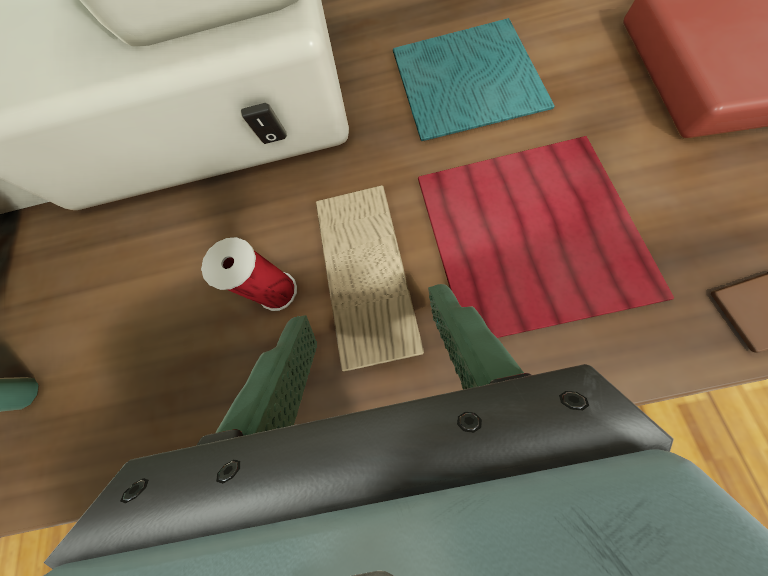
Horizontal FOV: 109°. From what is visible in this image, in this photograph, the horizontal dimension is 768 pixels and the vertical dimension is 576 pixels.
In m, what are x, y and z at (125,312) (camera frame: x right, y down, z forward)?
(-0.179, 0.017, 0.191)

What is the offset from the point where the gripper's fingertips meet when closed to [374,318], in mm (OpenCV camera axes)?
(1, 3, 17)

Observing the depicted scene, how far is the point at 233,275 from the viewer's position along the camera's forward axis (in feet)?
0.433

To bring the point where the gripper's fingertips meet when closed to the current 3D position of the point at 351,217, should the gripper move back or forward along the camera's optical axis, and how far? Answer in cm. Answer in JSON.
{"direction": "forward", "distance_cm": 3.9}

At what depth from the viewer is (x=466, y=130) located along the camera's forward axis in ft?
0.672

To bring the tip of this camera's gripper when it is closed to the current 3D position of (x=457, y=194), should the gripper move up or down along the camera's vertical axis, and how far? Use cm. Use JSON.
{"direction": "up", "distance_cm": 7.9}

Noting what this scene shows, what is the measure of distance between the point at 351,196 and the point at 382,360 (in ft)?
0.376

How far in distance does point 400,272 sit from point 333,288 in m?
0.044

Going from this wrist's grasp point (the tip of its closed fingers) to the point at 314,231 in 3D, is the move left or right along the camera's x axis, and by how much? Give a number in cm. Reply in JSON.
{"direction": "left", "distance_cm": 4.2}

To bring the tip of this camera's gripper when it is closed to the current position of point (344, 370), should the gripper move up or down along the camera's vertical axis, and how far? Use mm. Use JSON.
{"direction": "down", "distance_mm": 33}

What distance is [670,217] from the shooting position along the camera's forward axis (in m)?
0.171

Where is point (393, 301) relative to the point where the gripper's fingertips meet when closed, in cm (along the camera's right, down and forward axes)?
(1.3, -0.7, 1.9)

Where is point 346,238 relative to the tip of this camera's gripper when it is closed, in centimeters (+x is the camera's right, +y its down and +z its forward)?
(-1.8, -4.9, 3.5)

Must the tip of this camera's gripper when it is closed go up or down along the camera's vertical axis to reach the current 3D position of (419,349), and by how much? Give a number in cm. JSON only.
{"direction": "down", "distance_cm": 2.0}

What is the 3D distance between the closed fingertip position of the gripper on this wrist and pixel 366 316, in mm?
19

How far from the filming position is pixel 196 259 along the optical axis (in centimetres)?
19.7

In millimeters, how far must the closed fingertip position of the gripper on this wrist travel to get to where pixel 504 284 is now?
84

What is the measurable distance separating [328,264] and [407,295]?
0.185 ft

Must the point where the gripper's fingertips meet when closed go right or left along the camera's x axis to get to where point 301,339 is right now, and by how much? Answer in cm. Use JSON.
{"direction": "left", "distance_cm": 3.3}

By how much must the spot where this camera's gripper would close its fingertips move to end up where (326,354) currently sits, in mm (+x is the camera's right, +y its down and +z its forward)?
(-28, 25, 17)
